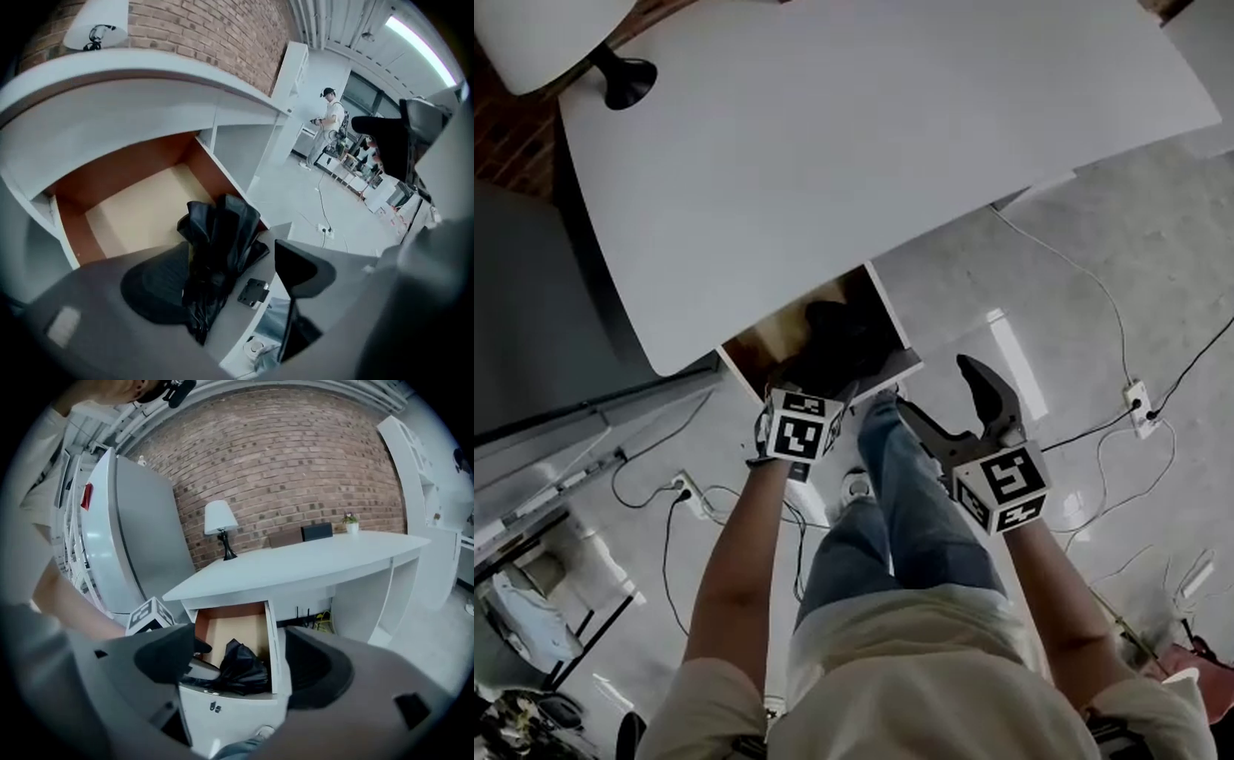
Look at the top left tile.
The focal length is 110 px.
I want to know how far the umbrella @ (x=219, y=249) is from the camera. No need to be exact.
Answer: 0.14 m
How far is pixel (x=294, y=114) to the umbrella @ (x=219, y=249)? No need to be exact.
Answer: 2.94 m
At what distance from the camera does pixel (x=294, y=114) appear? No need to be exact.
Answer: 2.07 m
what is distance of pixel (x=206, y=122) to the camera
No need to be exact.
Answer: 0.19 m
Can you see whether pixel (x=274, y=236) or pixel (x=306, y=182) is farther from the camera?
Answer: Pixel (x=306, y=182)
Pixel (x=294, y=208) or pixel (x=152, y=174), which one's closer?
Answer: Pixel (x=152, y=174)
